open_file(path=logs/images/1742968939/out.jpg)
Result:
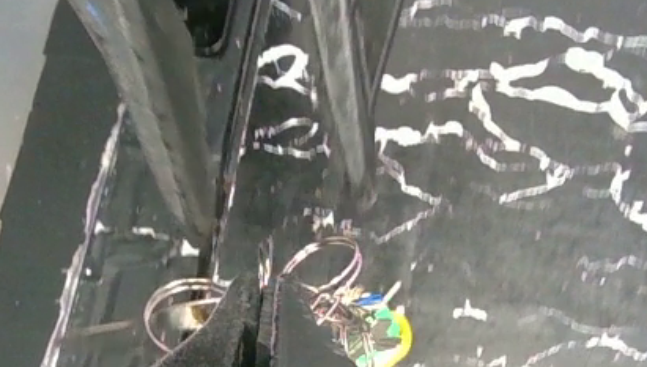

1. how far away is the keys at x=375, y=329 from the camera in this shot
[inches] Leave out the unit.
13.3
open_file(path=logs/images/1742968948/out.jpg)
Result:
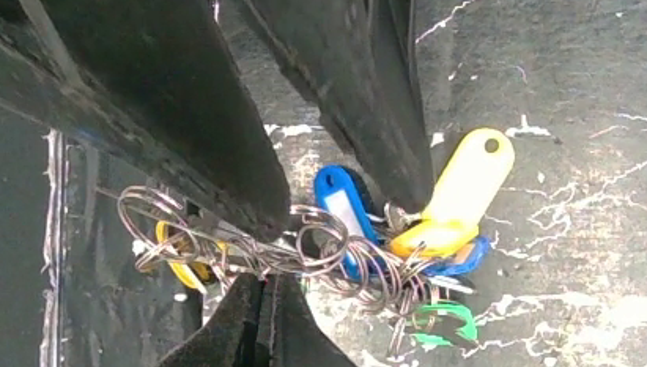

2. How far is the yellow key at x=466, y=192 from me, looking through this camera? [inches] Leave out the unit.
10.7
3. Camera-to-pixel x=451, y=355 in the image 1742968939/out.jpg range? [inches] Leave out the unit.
13.1
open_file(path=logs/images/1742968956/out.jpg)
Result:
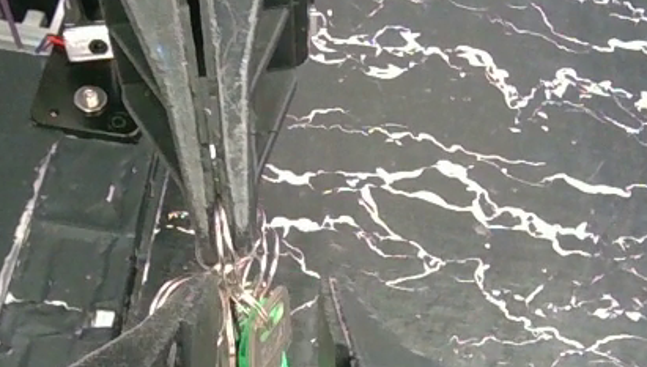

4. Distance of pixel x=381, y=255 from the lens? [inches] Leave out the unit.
16.6
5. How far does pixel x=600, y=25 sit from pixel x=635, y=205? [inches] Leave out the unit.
6.5
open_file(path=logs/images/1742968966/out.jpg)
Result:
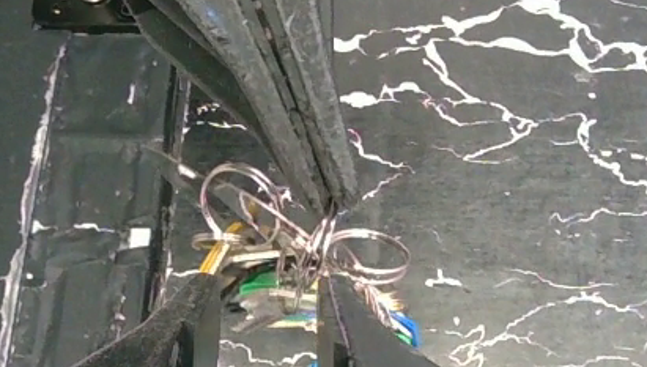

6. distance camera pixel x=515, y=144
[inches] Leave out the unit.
13.6
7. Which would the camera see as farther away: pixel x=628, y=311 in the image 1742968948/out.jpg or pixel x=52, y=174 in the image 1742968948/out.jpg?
pixel x=52, y=174 in the image 1742968948/out.jpg
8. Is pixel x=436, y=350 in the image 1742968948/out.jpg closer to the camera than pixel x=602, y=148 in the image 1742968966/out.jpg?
yes
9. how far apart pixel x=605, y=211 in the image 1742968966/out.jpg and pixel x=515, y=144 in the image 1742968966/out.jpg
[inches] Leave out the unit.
2.1
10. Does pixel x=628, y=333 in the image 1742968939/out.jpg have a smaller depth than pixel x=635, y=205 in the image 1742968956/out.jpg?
yes
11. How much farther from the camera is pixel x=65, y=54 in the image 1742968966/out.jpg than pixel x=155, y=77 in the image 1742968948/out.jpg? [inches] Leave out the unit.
10.8
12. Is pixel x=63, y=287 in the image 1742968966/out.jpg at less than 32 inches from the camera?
yes
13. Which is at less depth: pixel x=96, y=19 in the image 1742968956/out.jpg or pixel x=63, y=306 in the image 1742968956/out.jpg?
pixel x=96, y=19 in the image 1742968956/out.jpg
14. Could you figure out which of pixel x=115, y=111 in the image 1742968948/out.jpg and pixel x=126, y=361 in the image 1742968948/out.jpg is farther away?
pixel x=126, y=361 in the image 1742968948/out.jpg
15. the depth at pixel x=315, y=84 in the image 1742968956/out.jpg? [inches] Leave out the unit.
18.9
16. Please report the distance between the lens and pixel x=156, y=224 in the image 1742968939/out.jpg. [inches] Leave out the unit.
14.5
